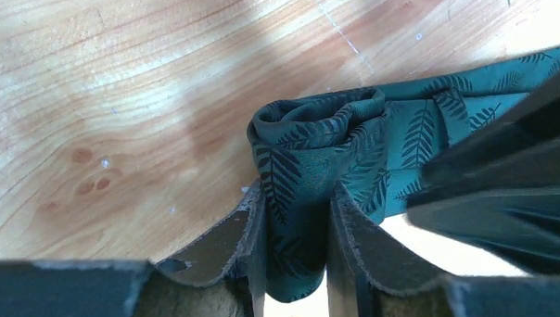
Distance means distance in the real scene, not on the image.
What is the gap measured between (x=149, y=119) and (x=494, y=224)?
0.12 meters

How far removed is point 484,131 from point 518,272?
0.18 m

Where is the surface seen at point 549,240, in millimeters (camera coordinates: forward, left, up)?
(112, -78, -24)

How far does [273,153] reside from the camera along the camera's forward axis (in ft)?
0.38

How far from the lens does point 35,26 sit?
0.12m

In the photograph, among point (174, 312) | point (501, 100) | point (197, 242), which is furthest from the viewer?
point (501, 100)

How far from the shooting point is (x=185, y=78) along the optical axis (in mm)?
138

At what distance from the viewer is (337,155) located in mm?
119

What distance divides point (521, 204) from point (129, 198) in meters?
0.12

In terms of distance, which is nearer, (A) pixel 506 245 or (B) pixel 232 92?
(A) pixel 506 245

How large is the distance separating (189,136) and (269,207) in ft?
0.14

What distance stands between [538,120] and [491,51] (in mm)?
107

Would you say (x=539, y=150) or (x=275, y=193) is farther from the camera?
(x=275, y=193)

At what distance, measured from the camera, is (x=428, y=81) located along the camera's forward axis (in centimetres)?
17.7

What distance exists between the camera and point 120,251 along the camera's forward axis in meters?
0.14

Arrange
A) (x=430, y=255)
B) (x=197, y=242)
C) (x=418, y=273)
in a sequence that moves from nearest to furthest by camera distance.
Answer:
(x=418, y=273)
(x=197, y=242)
(x=430, y=255)

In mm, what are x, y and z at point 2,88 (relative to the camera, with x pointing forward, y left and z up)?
(117, 79, 20)

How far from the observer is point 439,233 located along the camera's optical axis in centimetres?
13.7

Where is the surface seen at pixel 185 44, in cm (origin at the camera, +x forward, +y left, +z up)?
(13.5, 3.2, 3.8)

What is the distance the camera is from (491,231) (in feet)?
0.40

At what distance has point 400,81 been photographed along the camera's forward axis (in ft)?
0.59

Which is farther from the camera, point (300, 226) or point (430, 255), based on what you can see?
point (430, 255)

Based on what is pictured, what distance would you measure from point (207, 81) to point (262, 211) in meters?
0.06
